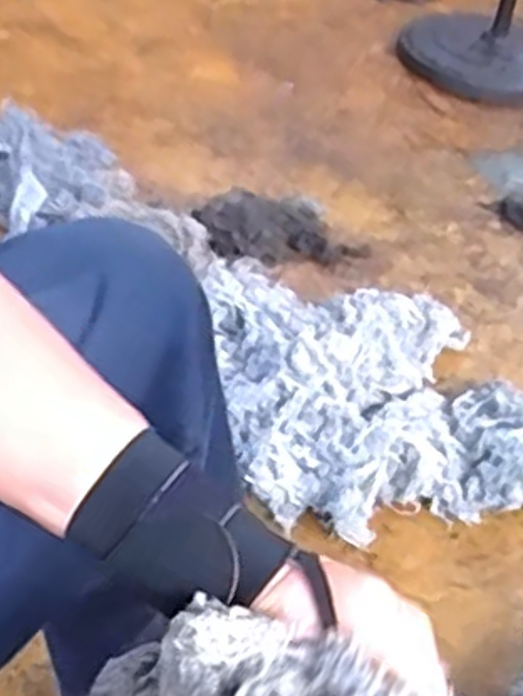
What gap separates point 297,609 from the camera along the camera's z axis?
0.36 metres

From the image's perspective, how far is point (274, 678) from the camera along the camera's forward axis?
13.43 inches

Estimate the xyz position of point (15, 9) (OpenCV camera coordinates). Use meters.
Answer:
(-0.507, -0.700, 2.130)

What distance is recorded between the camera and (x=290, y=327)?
1105 mm

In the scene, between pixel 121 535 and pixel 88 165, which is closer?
pixel 121 535

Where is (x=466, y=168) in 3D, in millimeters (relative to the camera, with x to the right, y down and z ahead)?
(375, -324, 1757)

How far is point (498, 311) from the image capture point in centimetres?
138.9

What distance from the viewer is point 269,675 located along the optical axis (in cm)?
34.2

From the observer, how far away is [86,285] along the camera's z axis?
538mm

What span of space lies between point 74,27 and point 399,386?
127.1cm

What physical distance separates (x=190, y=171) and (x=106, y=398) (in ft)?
4.14

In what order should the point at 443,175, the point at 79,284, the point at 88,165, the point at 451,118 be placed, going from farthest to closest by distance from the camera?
the point at 451,118
the point at 443,175
the point at 88,165
the point at 79,284

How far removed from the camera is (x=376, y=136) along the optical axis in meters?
1.86

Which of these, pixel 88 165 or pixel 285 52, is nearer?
pixel 88 165

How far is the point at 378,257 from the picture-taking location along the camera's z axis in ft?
4.89

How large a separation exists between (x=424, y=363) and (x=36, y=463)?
930mm

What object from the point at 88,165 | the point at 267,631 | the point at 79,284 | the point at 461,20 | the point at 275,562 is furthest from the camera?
the point at 461,20

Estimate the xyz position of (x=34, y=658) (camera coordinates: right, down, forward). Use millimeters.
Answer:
(-207, 283, 869)

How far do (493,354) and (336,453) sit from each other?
0.38 metres

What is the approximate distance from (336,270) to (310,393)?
0.44m

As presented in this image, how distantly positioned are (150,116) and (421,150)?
503 millimetres

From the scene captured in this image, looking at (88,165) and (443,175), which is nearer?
(88,165)

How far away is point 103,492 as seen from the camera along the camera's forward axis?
1.304ft
